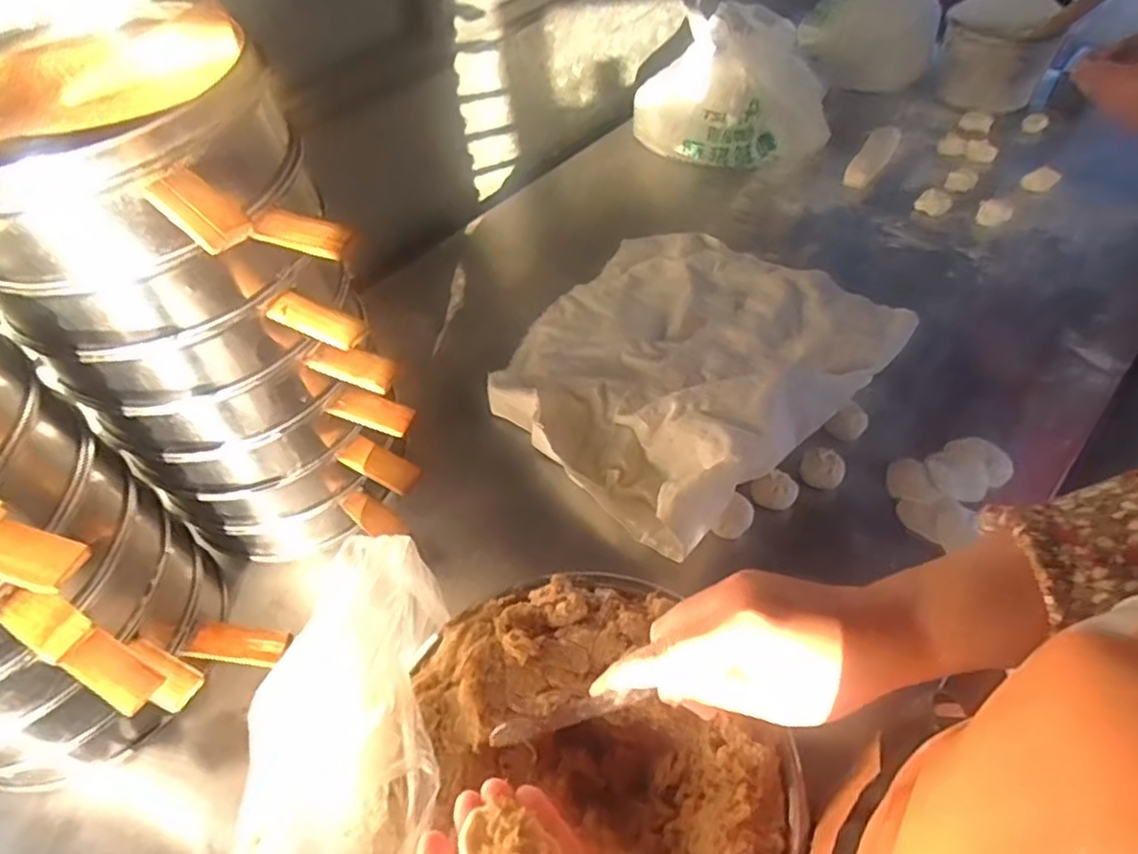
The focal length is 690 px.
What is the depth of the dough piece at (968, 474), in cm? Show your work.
Endpoints: (939, 490), (1000, 448)
Physical size ≈ 7.5 cm
Apparent size = √((1000 − 939)² + (490 − 448)²) = 74 px
Distance = focal length × physical size / apparent size = 690 × 7.5 / 74 = 69.9 cm
